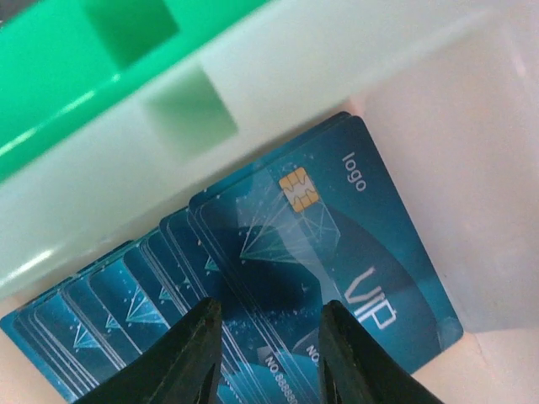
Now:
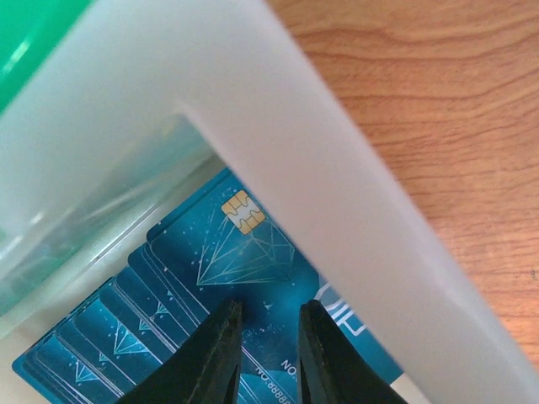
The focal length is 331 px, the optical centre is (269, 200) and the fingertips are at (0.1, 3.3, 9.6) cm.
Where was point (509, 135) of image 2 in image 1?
out of view
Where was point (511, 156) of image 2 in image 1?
out of view
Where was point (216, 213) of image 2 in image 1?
[273, 186]
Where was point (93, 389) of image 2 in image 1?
[92, 357]
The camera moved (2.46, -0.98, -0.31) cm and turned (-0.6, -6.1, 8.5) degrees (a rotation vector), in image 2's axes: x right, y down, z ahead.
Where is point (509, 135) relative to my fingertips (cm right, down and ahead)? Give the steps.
Match in image 1: out of view, so can't triangulate
Depth by eye ≈ 9.6 cm
Right of the camera = (x - centre x) * depth / focal length = (509 - 269) * 9.6 / 331 = 7.0 cm
Down from the camera = (y - centre y) * depth / focal length = (135 - 200) * 9.6 / 331 = -1.9 cm
From the fingertips = (right, down, depth) - fingertips = (7.0, -1.9, 9.6) - (0.1, 3.3, 9.6) = (6.9, -5.2, 0.0) cm
Would the fingertips close on that exact spot? no
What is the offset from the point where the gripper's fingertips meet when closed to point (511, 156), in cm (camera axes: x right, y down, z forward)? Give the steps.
Match in image 1: out of view, so can't triangulate
Depth by eye ≈ 9.8 cm
Right of the camera = (x - centre x) * depth / focal length = (511 - 269) * 9.8 / 331 = 7.2 cm
Down from the camera = (y - centre y) * depth / focal length = (156 - 200) * 9.8 / 331 = -1.3 cm
From the fingertips = (right, down, depth) - fingertips = (7.2, -1.3, 9.8) - (0.1, 3.3, 9.6) = (7.1, -4.6, 0.2) cm
Would the fingertips close on that exact spot? no
